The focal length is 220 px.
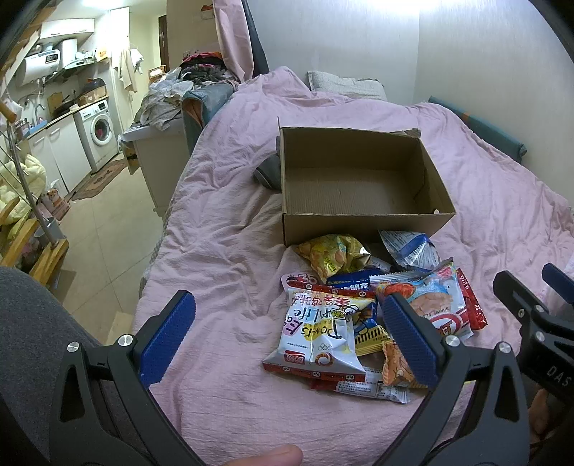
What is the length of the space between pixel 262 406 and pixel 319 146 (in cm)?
40.7

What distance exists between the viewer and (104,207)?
1253mm

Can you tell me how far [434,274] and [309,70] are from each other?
175.0cm

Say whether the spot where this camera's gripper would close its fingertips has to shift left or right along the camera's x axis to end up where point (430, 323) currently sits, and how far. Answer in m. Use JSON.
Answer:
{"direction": "right", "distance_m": 0.059}

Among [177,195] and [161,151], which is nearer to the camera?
[177,195]

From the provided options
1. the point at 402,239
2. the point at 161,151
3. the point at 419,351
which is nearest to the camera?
the point at 419,351

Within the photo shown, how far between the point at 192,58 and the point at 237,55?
24.2cm

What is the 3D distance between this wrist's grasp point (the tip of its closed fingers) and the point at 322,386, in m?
0.127

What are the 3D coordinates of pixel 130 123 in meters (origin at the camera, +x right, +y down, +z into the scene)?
(-2.145, -1.449, 2.178)

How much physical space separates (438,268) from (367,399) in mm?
170

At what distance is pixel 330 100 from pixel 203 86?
67.1 cm

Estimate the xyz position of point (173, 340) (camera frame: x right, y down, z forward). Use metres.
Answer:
(-0.050, 0.049, 0.079)

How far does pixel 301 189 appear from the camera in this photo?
0.418 meters

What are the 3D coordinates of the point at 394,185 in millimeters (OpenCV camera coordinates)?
(225, -95, 425)

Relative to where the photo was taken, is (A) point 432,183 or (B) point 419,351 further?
(A) point 432,183

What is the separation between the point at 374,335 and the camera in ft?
0.681

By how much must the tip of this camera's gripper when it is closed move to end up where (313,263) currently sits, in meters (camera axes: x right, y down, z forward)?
(0.034, 0.010, 0.160)

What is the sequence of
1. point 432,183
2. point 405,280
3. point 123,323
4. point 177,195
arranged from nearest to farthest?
point 405,280, point 432,183, point 177,195, point 123,323

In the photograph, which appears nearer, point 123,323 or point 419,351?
point 419,351

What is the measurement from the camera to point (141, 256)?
3.056 feet

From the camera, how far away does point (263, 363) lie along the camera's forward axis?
0.201m

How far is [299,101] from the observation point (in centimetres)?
96.9

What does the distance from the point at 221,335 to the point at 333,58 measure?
6.188ft

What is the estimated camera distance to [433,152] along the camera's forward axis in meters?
0.647

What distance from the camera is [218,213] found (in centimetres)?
40.1

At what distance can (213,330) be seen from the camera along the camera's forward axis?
23.4cm

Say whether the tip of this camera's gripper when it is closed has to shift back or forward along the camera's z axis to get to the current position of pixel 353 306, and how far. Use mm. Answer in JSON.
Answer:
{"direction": "forward", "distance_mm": 85}
